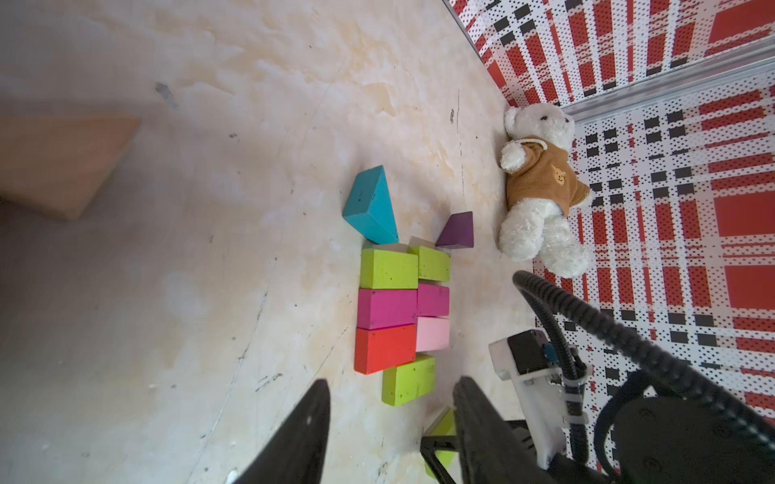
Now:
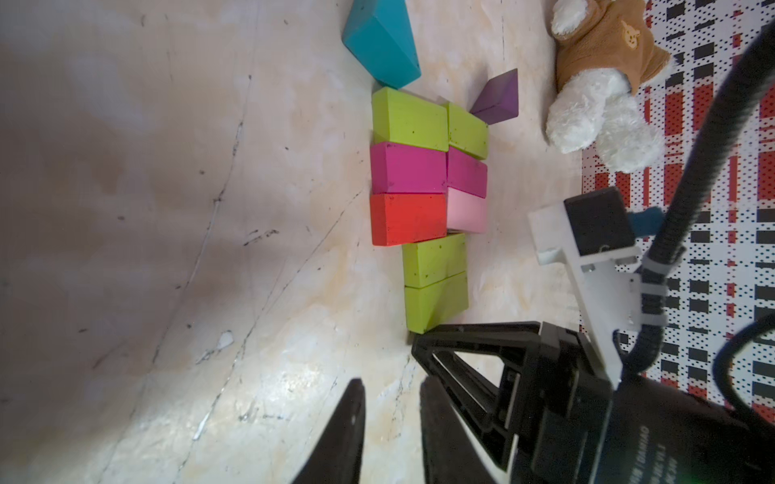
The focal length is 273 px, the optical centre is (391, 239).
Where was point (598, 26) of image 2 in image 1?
[534, 167]
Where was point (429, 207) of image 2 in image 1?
[402, 337]
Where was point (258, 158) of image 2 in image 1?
[274, 318]
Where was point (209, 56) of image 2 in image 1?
[250, 251]
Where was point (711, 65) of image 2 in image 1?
[621, 195]
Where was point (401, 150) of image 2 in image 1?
[382, 294]
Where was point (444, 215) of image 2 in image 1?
[414, 341]
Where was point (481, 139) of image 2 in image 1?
[444, 267]
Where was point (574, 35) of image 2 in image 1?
[517, 171]
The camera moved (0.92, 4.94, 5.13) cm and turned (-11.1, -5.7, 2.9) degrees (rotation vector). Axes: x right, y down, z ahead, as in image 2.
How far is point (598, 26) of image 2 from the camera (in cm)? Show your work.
Match in image 1: (534, 167)
Lens distortion: small, but non-square pixels can throw off triangulation
Depth by eye ≈ 36.0 cm
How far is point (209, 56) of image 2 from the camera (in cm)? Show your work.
Match in image 1: (250, 251)
Lens distortion: small, but non-square pixels can throw off triangulation
Depth by eye ≈ 11.1 cm
